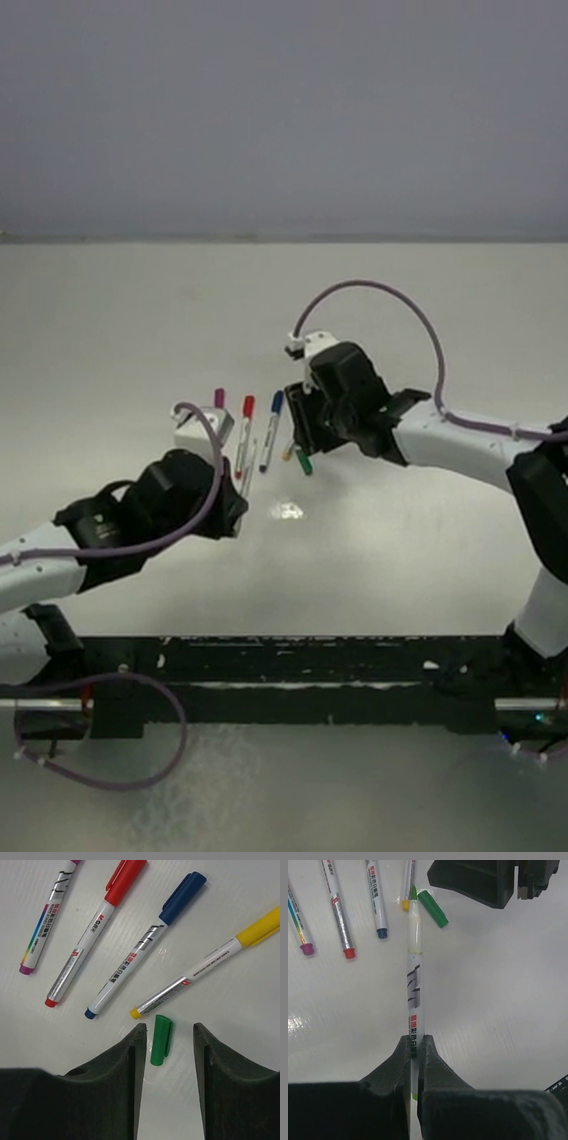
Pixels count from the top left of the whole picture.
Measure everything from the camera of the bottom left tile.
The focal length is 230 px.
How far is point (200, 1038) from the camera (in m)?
0.113
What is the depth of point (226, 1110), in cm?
6.2
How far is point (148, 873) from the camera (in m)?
0.172
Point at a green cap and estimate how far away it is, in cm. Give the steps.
Pixel: (161, 1039)
Opposite edges: (158, 1066), (164, 1016)
Span in the image = √((164 − 158)² + (1066 − 1016)²) = 50 px
True span ≈ 4.2 cm
Distance from the camera = focal length × true span / span in the image = 230 × 4.2 / 50 = 19.3 cm
